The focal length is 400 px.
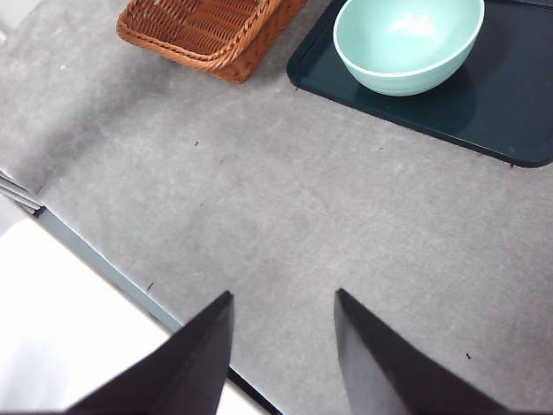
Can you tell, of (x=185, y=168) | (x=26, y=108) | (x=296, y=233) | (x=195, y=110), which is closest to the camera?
(x=296, y=233)

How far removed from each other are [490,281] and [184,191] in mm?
288

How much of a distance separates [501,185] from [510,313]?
98mm

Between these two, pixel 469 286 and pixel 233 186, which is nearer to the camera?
pixel 469 286

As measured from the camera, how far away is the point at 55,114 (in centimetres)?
54.6

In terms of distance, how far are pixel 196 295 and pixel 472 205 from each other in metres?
0.243

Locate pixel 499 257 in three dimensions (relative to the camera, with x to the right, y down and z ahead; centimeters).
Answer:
(16.1, 3.6, 28.7)

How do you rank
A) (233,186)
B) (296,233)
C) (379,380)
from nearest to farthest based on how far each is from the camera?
1. (379,380)
2. (296,233)
3. (233,186)

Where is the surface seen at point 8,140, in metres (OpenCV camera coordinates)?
(-0.371, -0.093, 0.560)

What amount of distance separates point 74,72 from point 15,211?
21.4 centimetres

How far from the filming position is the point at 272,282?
1.111 feet

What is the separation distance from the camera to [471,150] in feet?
1.072

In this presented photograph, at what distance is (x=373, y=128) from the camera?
0.368m

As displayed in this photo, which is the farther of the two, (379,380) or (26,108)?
(26,108)

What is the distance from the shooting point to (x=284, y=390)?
30.0 centimetres

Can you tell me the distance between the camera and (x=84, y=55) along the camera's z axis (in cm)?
58.1

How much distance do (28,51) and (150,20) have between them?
0.929 feet

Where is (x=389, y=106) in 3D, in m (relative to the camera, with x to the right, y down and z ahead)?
(0.104, -0.093, 0.367)

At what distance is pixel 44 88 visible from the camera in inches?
22.91

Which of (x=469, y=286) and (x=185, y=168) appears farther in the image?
(x=185, y=168)

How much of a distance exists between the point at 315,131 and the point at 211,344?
0.317 m

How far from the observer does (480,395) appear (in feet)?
0.228

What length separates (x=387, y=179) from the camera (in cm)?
34.2
